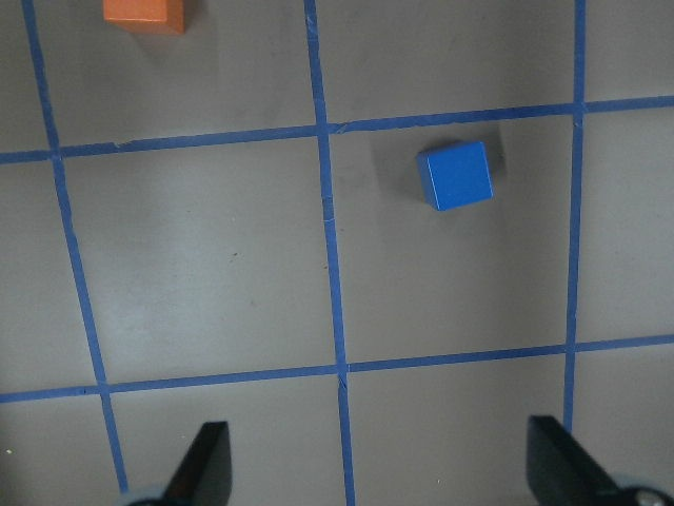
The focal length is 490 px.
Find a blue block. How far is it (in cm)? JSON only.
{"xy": [453, 171], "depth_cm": 41.0}
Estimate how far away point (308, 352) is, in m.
0.499
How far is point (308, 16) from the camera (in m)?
0.426
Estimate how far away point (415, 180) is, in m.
0.462
